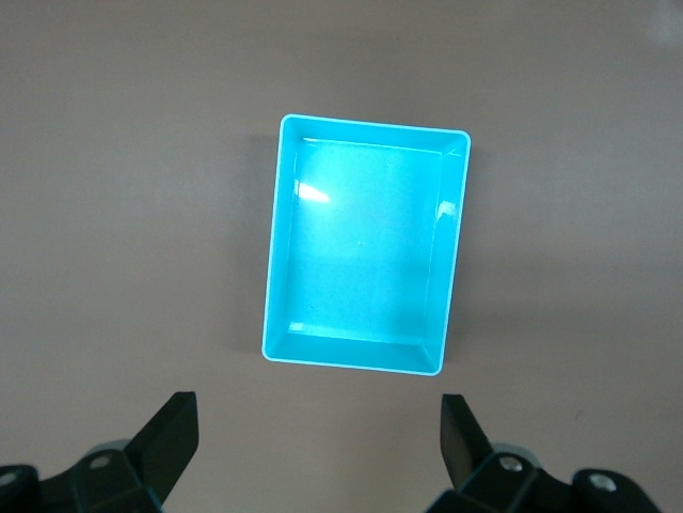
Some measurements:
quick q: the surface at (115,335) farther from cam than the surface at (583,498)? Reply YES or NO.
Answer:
YES
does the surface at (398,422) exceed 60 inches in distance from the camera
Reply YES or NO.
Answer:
NO
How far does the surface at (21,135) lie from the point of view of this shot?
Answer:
The estimated depth of the surface at (21,135) from the camera is 24.2 inches.
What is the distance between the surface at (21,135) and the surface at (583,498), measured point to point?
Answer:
The surface at (21,135) and the surface at (583,498) sit about 31.0 inches from each other.
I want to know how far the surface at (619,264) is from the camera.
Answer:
From the viewpoint of this photo, the surface at (619,264) is 25.3 inches away.
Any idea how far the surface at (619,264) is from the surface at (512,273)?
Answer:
The surface at (512,273) lies at a distance from the surface at (619,264) of about 6.6 inches.
